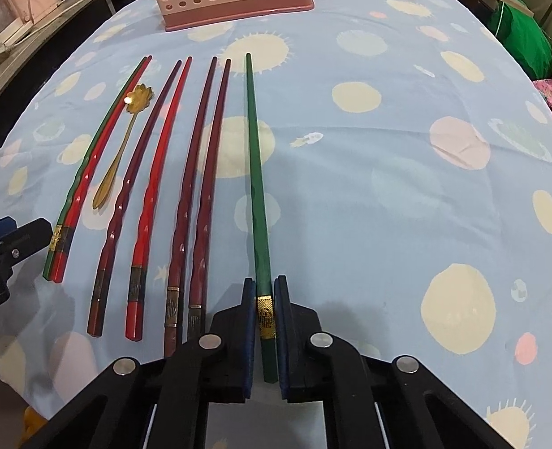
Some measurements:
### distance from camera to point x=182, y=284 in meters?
0.133 m

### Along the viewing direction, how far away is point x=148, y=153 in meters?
0.174 m

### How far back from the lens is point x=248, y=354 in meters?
0.074 m

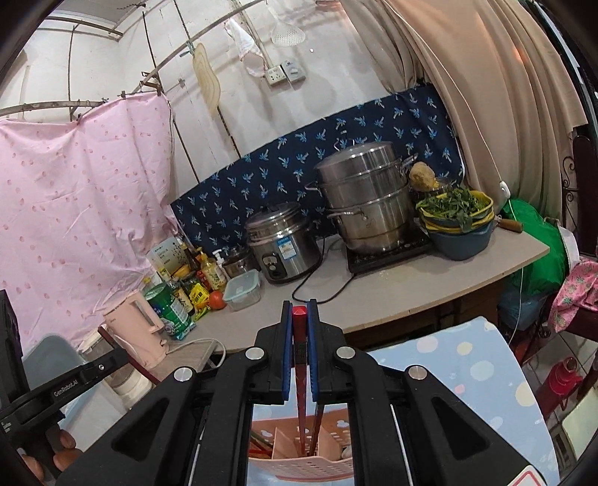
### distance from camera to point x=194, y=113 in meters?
1.007 m

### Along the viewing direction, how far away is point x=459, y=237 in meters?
0.500 m

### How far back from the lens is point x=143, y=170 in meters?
0.898 m

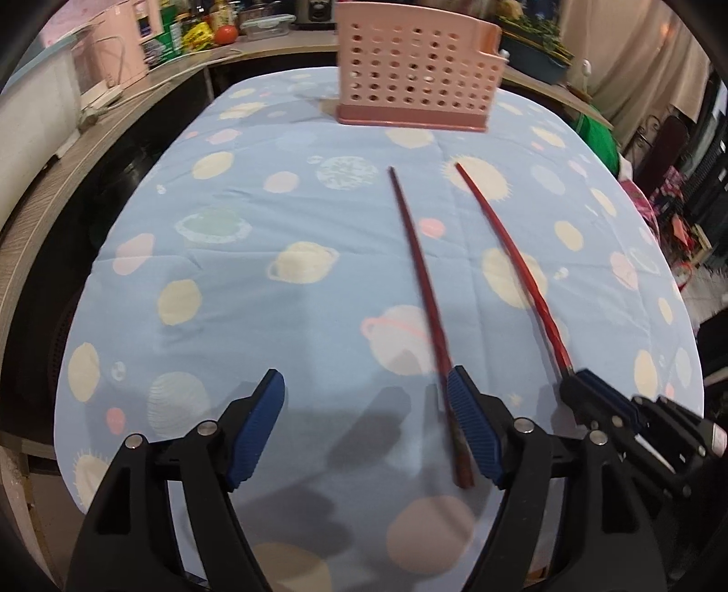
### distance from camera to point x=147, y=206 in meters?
0.202 m

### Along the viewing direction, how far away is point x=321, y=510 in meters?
0.107 m

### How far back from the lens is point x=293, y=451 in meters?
0.121 m

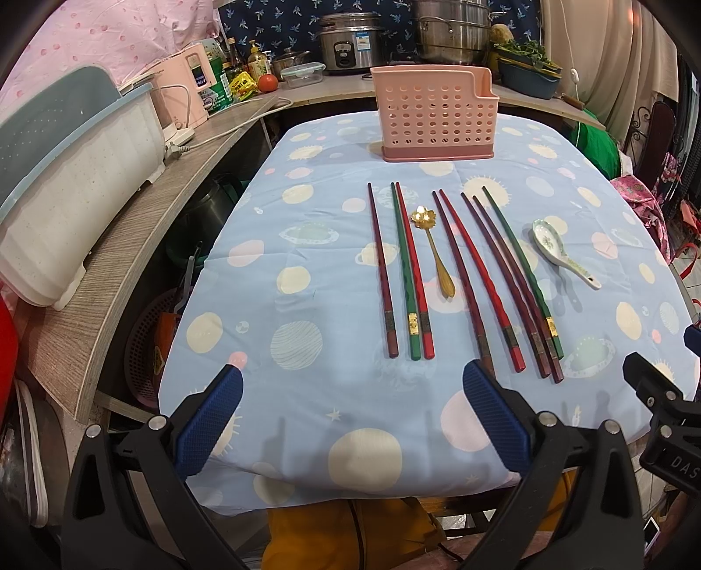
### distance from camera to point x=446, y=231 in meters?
0.277 m

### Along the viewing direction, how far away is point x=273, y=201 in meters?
0.359 m

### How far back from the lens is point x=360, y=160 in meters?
0.397 m

